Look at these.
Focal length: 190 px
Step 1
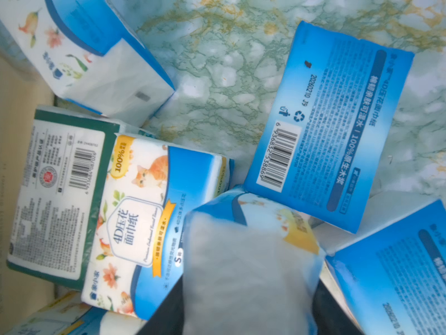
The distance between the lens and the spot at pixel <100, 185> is 156 millimetres.
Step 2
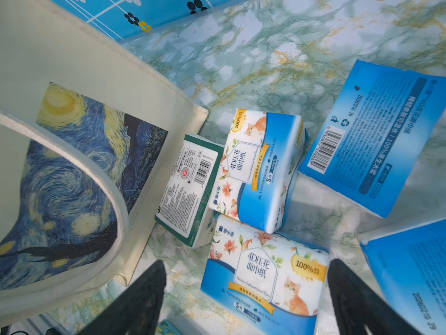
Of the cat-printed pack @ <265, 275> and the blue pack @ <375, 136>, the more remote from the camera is the cat-printed pack.
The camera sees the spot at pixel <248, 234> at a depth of 215 millimetres.
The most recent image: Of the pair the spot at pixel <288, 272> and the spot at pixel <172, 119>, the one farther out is the spot at pixel <172, 119>.
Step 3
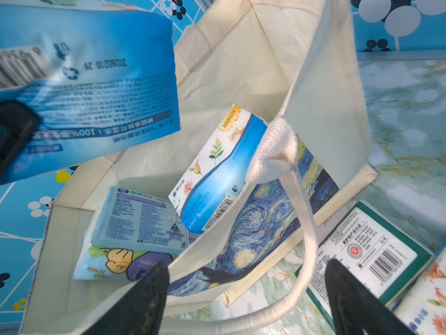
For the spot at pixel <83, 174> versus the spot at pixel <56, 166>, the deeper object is the spot at pixel <83, 174>.
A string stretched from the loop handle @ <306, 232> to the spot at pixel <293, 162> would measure 67 millimetres.
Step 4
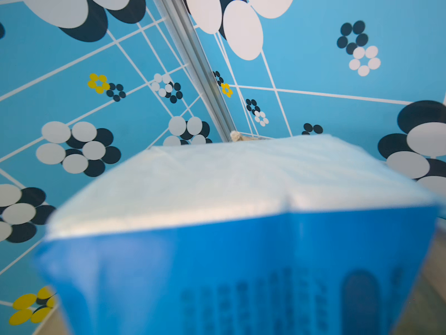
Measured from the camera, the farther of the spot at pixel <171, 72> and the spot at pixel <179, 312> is the spot at pixel <171, 72>.
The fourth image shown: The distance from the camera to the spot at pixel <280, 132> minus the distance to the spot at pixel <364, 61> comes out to 204 millimetres.
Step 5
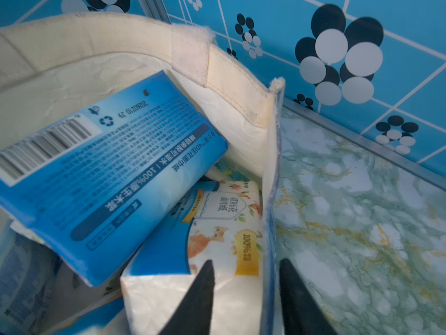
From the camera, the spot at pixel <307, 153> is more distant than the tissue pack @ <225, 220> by 219 millimetres.
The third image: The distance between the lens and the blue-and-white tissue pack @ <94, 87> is 138 millimetres.
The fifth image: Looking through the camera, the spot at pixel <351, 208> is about 325 millimetres away.
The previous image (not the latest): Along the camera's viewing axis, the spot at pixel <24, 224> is 374 millimetres out.
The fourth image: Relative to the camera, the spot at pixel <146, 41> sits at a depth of 403 millimetres.
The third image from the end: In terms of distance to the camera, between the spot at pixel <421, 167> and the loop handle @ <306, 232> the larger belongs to the spot at pixel <421, 167>.
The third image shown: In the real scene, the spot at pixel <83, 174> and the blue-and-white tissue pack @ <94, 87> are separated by 163 millimetres, point to point.
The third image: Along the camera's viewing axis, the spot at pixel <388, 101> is 313 millimetres out.
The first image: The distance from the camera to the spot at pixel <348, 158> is 129 millimetres.
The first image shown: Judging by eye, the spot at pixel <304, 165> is 135 millimetres from the camera.
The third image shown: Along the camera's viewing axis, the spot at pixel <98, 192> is 278 millimetres out.
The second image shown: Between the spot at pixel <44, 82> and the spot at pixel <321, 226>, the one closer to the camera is the spot at pixel <44, 82>.
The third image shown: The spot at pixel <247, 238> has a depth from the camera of 232 millimetres.
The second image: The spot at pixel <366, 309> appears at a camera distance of 61 millimetres.
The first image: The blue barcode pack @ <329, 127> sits 132 millimetres from the camera.
